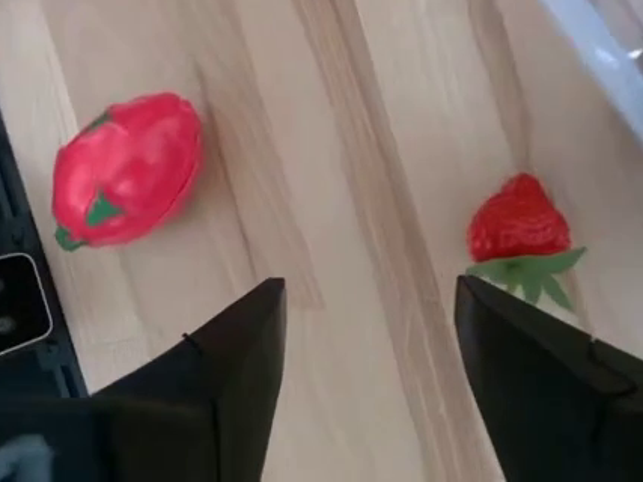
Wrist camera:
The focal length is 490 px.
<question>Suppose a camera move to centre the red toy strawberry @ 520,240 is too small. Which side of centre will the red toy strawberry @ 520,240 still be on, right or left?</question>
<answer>right</answer>
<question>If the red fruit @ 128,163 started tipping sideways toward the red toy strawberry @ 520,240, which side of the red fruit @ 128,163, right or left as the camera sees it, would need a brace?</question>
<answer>right</answer>
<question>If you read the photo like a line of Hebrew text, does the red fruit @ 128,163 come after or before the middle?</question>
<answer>after</answer>
